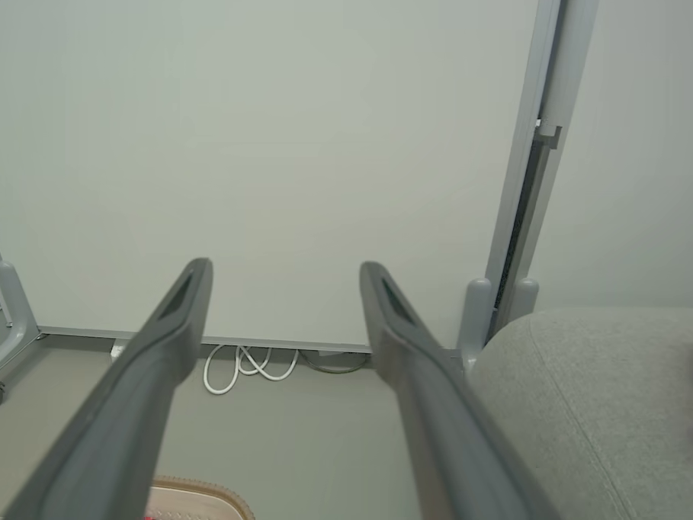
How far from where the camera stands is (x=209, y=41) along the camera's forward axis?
1.686 ft

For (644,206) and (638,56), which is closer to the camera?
(638,56)

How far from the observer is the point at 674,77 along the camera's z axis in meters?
0.555

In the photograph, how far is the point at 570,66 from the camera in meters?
0.552

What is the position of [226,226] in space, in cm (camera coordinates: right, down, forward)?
(-21.5, -6.0, 64.7)

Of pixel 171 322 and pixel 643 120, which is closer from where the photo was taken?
pixel 171 322

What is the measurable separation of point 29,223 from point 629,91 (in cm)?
102.9

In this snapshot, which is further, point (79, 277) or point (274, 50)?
point (79, 277)

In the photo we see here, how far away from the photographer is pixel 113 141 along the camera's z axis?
1.878 ft

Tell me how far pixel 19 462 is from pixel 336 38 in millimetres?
851

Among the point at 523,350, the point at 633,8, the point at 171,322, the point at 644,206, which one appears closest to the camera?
the point at 171,322

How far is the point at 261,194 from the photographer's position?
62.2cm

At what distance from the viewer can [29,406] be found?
64.8 cm

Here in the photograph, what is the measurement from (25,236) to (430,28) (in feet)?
2.657

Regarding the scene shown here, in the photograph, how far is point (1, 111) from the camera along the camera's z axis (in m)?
0.542

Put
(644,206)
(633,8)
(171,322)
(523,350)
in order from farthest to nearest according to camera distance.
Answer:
(644,206), (633,8), (523,350), (171,322)

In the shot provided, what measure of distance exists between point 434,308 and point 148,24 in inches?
26.50

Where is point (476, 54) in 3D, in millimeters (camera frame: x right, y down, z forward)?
(179, -287, 540)

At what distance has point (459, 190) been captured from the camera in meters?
0.630

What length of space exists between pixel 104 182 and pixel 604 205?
840 mm

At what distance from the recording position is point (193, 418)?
66.9cm

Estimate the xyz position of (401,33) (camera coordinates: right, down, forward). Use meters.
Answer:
(0.076, -0.315, 0.524)

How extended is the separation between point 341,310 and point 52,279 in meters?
0.603
